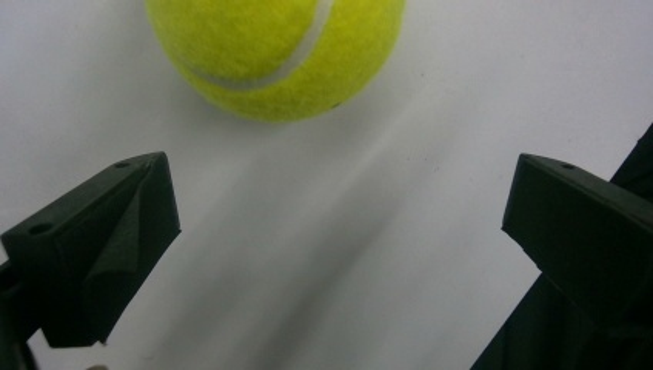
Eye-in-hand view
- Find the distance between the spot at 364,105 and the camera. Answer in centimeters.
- Maybe 13.2 centimeters.
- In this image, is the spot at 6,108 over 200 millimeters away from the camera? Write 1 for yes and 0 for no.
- 0
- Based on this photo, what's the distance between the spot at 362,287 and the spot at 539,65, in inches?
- They're about 4.9 inches apart.
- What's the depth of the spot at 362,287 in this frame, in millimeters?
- It's 137 millimeters away.
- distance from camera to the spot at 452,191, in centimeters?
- The camera is 14.2 centimeters from the spot at 452,191.
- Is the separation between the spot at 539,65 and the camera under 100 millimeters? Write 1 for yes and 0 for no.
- 0
